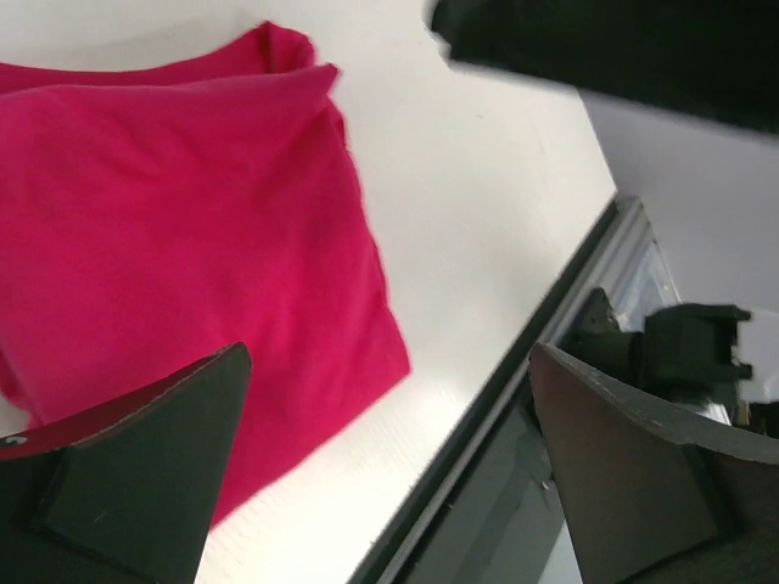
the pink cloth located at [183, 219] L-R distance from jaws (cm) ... left: 9.0
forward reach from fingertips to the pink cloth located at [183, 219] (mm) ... 84
